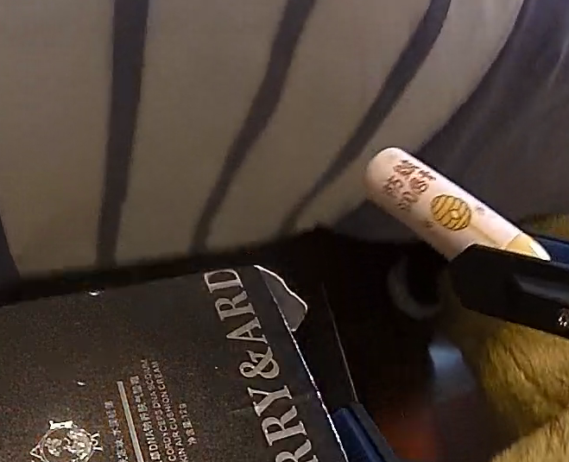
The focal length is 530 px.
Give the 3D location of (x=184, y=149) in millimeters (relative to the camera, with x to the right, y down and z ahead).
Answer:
(-37, -31, 197)

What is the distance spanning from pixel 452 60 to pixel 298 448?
0.162 metres

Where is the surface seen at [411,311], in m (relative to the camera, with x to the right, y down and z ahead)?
(0.156, 0.093, 0.630)

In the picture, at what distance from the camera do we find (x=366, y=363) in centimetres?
58.5

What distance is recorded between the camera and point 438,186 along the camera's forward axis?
157 millimetres

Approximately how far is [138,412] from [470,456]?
605 mm

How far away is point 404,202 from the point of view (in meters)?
0.161

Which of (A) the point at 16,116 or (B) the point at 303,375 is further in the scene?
(A) the point at 16,116

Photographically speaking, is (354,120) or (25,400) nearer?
(25,400)

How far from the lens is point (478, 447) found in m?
0.592

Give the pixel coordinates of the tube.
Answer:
(428, 212)

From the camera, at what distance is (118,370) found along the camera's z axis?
0.095 metres

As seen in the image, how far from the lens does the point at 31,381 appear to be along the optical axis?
0.289 ft

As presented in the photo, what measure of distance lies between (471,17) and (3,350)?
0.605 ft

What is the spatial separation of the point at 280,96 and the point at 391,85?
0.046 meters

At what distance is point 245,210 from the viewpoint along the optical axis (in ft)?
0.870

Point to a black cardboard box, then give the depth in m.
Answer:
(124, 407), 0.090 m

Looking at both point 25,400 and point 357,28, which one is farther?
point 357,28

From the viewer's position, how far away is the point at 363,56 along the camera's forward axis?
0.597ft
